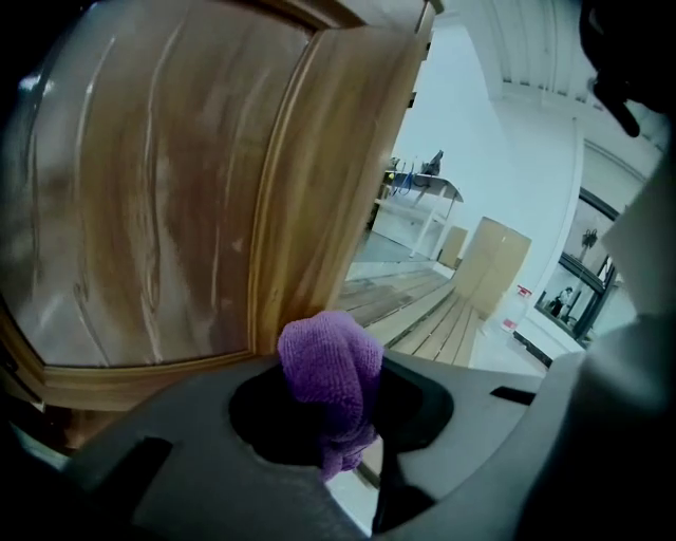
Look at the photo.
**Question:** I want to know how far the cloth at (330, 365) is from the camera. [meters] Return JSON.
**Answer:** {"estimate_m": 0.062}

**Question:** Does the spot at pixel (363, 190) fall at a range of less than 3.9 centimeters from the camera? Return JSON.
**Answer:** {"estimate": false}

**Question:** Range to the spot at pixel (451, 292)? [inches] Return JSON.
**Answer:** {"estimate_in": 53.1}

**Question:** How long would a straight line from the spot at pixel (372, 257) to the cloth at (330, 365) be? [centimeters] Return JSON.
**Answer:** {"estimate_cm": 93.8}

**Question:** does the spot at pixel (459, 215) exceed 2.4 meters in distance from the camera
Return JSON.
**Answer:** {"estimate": false}

